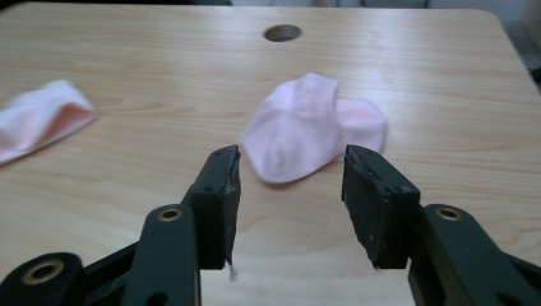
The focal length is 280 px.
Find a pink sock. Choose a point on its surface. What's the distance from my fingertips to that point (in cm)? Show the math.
Where the fingertips would meet: pixel (291, 174), depth ≈ 11.2 cm
Pink sock: pixel (303, 126), depth ≈ 20.5 cm
Ahead = object depth - fingertip depth = 20.5 - 11.2 = 9.3 cm
Right of the fingertips ≈ 1.6 cm
Down from the fingertips ≈ -2.8 cm
Straight-line distance = √(ahead² + right² + down²) = √(9.3² + 1.6² + (-2.8)²) = 9.8 cm
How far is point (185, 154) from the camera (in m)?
0.224
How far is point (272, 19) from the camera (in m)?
0.384
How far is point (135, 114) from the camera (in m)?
0.267
